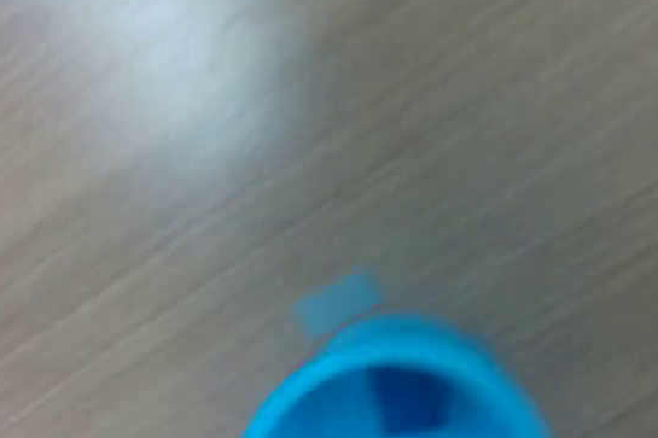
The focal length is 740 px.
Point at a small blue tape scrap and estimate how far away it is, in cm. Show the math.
Location: (322, 310)
Edge pixels: (301, 324), (375, 281)
Size in the image = √((375 − 301)² + (324 − 281)²) = 86 px
Physical size ≈ 3.5 cm
Distance = focal length × physical size / size in the image = 740 × 3.5 / 86 = 30.1 cm
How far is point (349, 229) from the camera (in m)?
0.29
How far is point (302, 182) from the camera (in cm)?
28.6
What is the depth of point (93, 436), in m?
0.31
